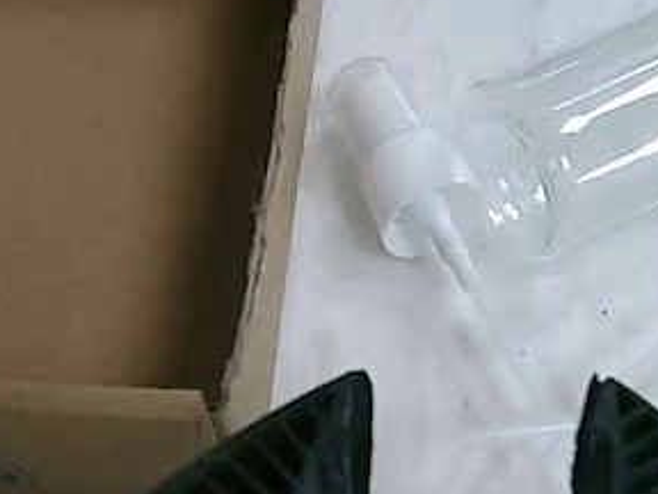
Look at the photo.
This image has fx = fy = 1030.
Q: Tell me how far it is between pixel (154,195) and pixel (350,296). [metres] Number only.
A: 0.051
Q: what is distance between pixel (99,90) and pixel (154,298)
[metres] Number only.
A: 0.060
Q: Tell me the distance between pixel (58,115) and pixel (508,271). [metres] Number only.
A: 0.111
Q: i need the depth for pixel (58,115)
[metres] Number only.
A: 0.249
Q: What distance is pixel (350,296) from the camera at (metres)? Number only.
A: 0.218
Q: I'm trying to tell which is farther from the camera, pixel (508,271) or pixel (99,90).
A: pixel (99,90)
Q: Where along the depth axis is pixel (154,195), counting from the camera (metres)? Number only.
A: 0.235
